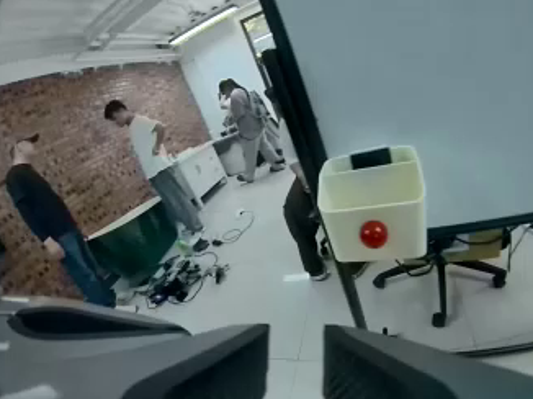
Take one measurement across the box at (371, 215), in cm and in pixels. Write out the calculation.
Actual span ≈ 14.0 cm
Edge pixels: (370, 151), (373, 263)
Span in the image = sqrt((373 - 370)^2 + (263 - 151)^2) = 112 px
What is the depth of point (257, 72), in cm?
340.1
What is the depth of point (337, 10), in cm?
23.6
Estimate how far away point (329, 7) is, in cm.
23.7
